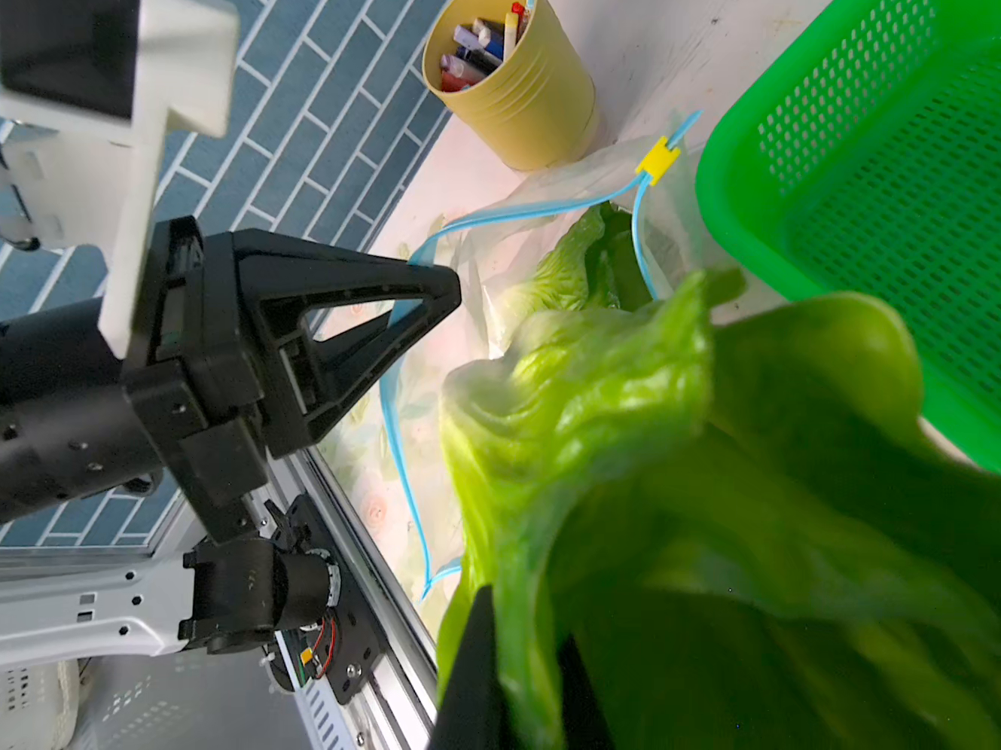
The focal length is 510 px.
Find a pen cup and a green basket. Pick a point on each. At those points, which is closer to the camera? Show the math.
Pen cup: at (529, 108), depth ≈ 41.9 cm
Green basket: at (895, 177), depth ≈ 35.4 cm
Depths: 35.4 < 41.9
Answer: green basket
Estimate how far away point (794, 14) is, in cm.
44.0
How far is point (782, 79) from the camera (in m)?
0.33
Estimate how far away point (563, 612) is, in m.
0.09
